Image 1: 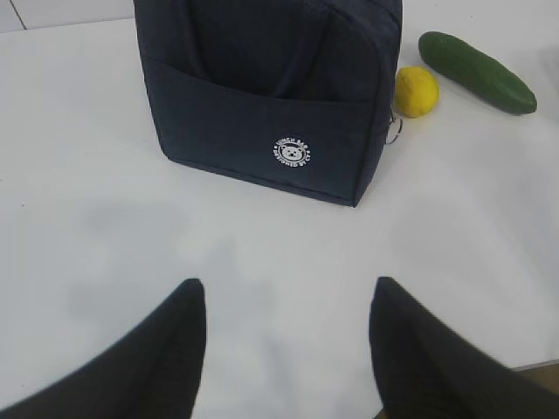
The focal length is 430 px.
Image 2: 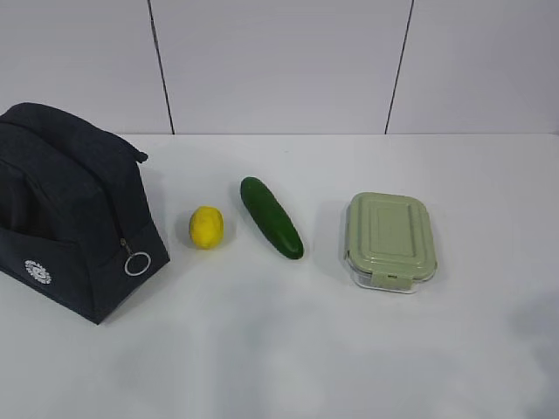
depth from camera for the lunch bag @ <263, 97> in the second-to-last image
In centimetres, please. 35.3cm
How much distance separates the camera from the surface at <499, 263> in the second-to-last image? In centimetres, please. 39.2cm
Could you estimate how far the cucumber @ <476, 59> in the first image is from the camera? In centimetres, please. 51.3cm
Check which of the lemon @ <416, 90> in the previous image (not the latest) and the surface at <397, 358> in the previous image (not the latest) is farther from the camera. The lemon @ <416, 90> in the previous image (not the latest)
